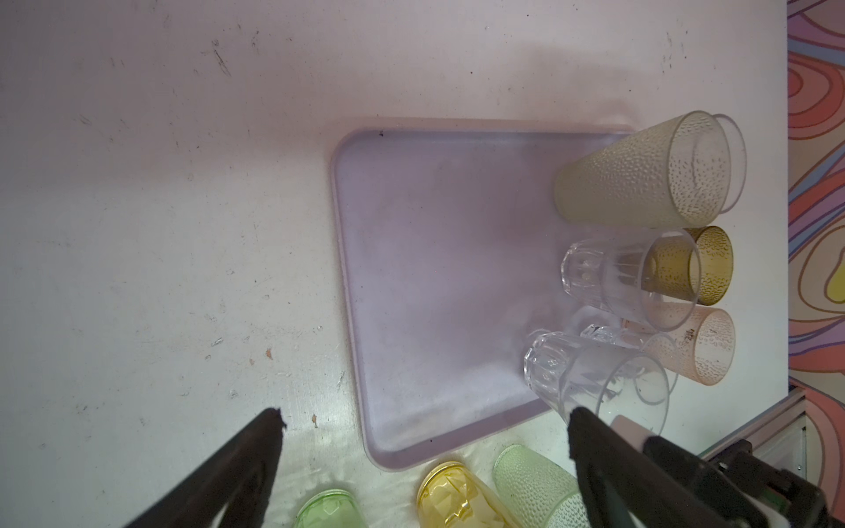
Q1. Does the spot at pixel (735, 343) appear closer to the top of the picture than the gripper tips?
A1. Yes.

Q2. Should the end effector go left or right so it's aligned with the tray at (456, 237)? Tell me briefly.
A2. Looks like right.

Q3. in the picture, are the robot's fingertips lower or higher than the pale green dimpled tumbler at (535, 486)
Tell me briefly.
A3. In the picture, the robot's fingertips appear higher than the pale green dimpled tumbler at (535, 486).

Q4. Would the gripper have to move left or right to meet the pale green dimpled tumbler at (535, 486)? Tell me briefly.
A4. Easy: right.

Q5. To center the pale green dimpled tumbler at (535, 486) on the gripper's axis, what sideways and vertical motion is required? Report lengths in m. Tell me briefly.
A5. Go 0.098m right and 0.194m down.

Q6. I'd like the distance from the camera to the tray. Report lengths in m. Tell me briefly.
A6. About 0.273m.

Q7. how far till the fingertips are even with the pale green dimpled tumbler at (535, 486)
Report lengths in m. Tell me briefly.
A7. 0.084m or so.

